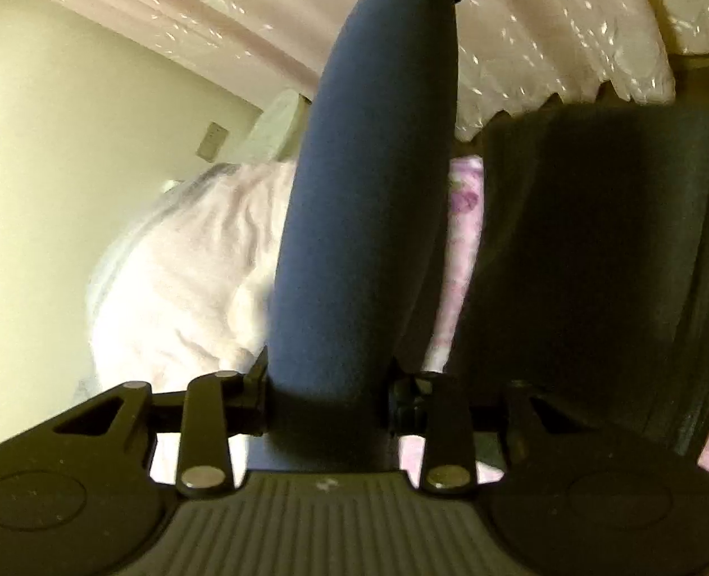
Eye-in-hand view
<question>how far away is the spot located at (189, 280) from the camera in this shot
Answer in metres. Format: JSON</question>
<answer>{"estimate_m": 0.821}</answer>
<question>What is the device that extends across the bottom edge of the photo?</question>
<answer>It is a black two-jawed gripper.</answer>
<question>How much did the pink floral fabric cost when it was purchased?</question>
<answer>The price of the pink floral fabric cannot be determined from the photo.</answer>
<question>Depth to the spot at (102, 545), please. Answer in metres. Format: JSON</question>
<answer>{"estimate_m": 0.042}</answer>
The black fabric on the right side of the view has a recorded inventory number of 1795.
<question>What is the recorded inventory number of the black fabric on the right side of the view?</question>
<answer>Inventory number 1795</answer>
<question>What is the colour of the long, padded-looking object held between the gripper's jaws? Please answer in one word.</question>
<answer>Blue</answer>
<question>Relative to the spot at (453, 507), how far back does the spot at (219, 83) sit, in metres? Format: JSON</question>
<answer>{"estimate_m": 1.275}</answer>
